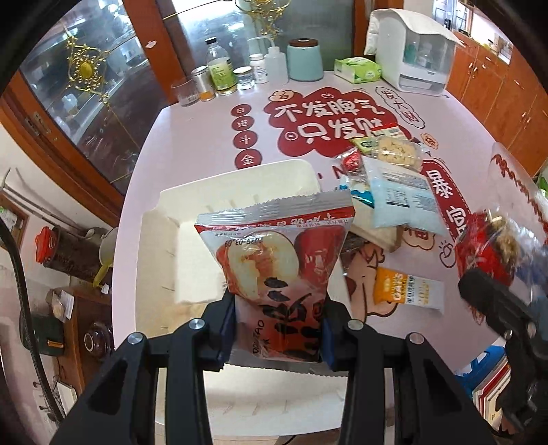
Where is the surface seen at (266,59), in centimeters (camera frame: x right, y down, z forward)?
(-1.7, -49.8, 45.8)

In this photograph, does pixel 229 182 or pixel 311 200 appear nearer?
pixel 311 200

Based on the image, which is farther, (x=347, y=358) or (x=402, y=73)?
(x=402, y=73)

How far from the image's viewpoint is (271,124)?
0.439 metres

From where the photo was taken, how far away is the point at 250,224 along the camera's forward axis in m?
0.104

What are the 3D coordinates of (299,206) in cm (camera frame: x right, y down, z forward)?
(1.4, -1.3, 10.7)

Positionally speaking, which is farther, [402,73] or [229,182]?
[402,73]

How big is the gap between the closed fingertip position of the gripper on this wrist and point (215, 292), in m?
0.187

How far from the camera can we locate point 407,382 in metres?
0.047

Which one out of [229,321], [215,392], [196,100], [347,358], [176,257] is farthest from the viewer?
[196,100]

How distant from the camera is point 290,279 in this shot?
0.287 feet

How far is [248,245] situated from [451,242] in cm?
36.7

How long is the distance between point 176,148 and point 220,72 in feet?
0.877

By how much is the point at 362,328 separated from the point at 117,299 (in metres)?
0.414

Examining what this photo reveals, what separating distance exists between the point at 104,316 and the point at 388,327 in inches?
56.14

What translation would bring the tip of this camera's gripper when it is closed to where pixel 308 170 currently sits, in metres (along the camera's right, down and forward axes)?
(0.047, -0.114, 0.131)

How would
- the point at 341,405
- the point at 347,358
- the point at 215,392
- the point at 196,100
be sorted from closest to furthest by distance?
the point at 347,358 → the point at 341,405 → the point at 215,392 → the point at 196,100

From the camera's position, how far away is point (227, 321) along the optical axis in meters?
0.081

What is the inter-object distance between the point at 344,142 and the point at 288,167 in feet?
0.647

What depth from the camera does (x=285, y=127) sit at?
42.8cm

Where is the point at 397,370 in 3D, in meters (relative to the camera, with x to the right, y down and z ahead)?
(0.049, 0.054, 0.058)

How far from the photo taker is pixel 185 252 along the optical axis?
32.3 cm

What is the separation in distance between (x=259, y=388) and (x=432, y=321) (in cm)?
26.6

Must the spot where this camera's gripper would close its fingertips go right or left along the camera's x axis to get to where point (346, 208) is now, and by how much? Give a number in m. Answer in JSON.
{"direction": "right", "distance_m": 0.037}

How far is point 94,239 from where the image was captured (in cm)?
101.6

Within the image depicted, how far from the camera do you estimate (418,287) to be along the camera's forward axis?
23.6cm

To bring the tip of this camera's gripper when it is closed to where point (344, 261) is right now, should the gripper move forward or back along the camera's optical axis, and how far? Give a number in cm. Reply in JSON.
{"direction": "forward", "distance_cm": 15.7}
